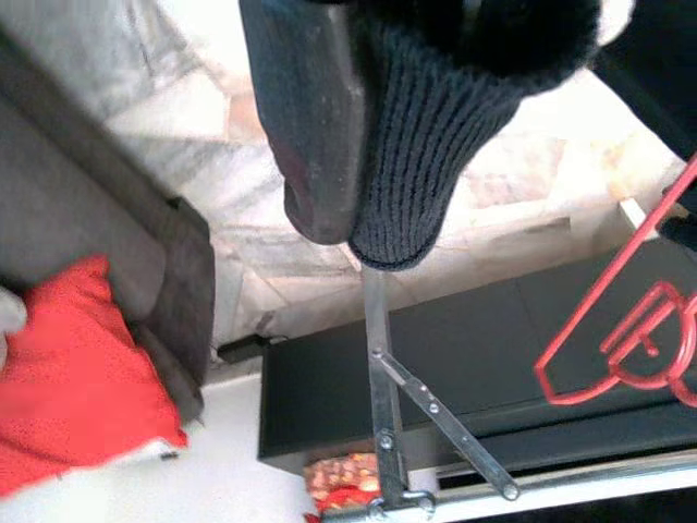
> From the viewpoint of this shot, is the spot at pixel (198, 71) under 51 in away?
Yes
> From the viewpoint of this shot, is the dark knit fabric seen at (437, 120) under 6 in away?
Yes
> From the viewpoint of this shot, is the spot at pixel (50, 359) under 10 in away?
No
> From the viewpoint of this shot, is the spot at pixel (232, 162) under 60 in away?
Yes
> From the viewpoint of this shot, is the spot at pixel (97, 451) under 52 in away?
Yes
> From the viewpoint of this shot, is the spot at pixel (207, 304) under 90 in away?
Yes
